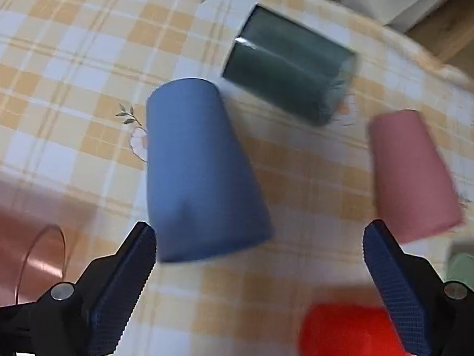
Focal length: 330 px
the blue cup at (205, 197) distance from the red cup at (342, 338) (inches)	5
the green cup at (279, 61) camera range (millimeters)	232
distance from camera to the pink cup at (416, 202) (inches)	9
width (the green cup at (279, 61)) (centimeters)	9
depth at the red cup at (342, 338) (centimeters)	18
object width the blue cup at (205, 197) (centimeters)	6
